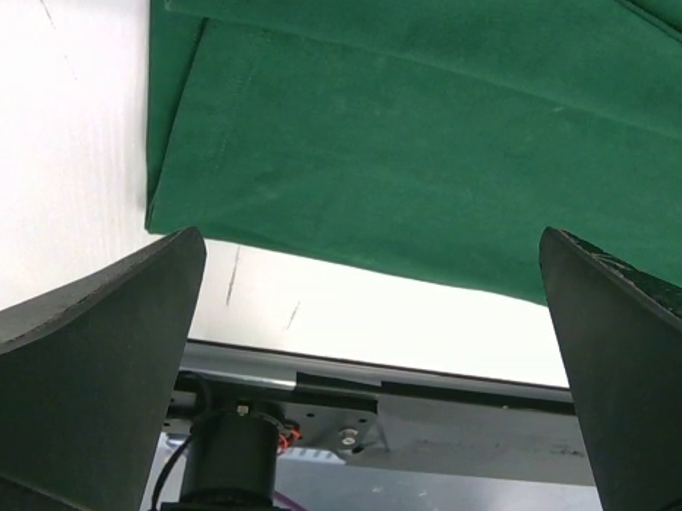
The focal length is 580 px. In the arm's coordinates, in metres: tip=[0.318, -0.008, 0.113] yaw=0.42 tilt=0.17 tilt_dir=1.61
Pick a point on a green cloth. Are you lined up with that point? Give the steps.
Green cloth: at (425, 59)
Where the gripper would land: (357, 49)
Gap right in the picture ≈ 0.027 m
Gap up in the picture ≈ -0.004 m
Picture right, in the arm's axes = (cos(yaw), sin(yaw)) = (cos(0.42), sin(0.42)) = (0.913, 0.408)
Picture up, in the arm's axes = (-sin(yaw), cos(yaw)) = (-0.408, 0.913)
Move = gap right × picture right + gap up × picture up = 0.027 × (0.913, 0.408) + (-0.004) × (-0.408, 0.913) = (0.026, 0.007) m
Goal = tip + move = (0.318, -0.008) + (0.026, 0.007) = (0.344, -0.001) m
Distance to move = √(0.026² + 0.007²) = 0.027 m
Lined up (within 0.02 m)? 0.027 ≥ 0.02, so no
